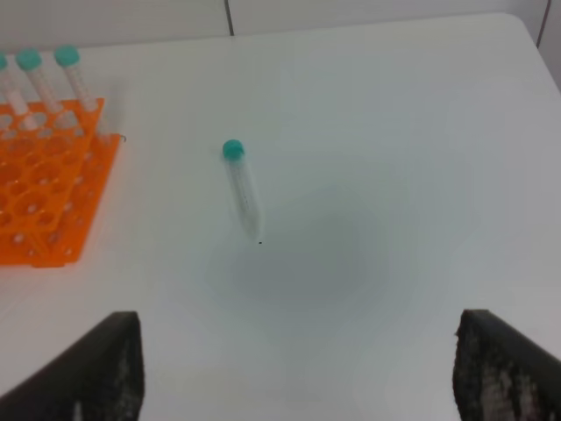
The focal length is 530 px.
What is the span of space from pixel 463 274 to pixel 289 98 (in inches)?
10.94

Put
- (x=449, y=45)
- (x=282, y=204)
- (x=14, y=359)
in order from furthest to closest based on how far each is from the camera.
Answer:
1. (x=449, y=45)
2. (x=282, y=204)
3. (x=14, y=359)

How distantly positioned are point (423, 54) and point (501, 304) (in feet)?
1.100

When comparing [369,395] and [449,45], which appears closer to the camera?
[369,395]

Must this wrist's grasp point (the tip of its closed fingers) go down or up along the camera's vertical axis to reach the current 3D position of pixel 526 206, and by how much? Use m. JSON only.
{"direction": "up", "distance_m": 0.034}

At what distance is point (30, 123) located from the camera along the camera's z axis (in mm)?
523

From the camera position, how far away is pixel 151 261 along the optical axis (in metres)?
0.461

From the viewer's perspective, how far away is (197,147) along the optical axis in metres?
0.552

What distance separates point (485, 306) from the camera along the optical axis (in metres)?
0.406

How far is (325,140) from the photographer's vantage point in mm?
544

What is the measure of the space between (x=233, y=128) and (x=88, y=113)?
0.144m

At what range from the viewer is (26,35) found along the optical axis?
2.247 feet

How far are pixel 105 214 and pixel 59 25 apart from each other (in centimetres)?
31.4

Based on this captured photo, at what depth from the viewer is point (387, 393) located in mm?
370

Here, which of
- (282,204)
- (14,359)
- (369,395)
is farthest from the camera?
(282,204)

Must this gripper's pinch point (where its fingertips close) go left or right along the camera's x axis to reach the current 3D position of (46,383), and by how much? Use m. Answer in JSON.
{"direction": "left", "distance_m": 0.045}

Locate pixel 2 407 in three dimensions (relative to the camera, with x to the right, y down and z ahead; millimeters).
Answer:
(-48, 34, 92)

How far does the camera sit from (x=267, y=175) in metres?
0.518

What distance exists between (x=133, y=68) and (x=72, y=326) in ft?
1.143

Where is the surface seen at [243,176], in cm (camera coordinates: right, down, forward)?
(-3.8, -3.4, 51.9)

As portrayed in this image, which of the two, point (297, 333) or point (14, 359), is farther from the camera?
point (297, 333)

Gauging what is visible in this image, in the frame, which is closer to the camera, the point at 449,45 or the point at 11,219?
the point at 11,219

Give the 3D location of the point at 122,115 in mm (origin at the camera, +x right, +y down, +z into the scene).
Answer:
(-178, -106, 595)

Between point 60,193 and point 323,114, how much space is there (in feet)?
0.898

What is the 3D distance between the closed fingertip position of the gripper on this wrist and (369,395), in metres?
0.274

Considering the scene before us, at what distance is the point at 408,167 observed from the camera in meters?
0.510

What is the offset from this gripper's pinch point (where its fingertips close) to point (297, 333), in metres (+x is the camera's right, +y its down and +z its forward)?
(0.009, 0.063, 0.285)
